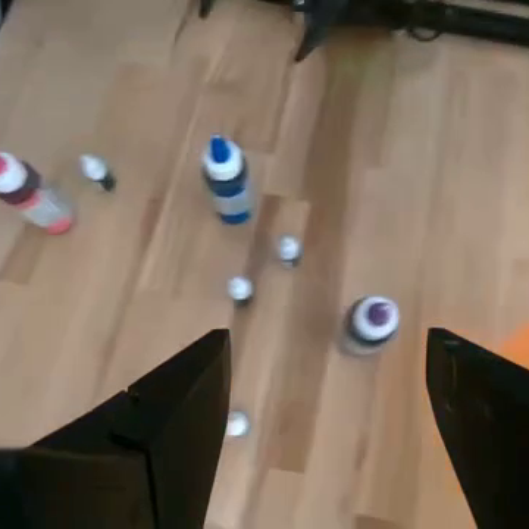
[request] If this photo were rotated a quarter turn anticlockwise, which part would the white cap at [93, 163] end up in, top or bottom?
[reply] bottom
[request] Asked which side of the blue-capped bottle at [224, 159] the red-capped bottle at [8, 175] is on, which answer would be the truth, right or left?
[reply] left
[request] Seen from the camera, which direction should I sweep my arm to get from the white cap at [93, 163] over to the blue-capped bottle at [224, 159]: left or right?
[reply] right
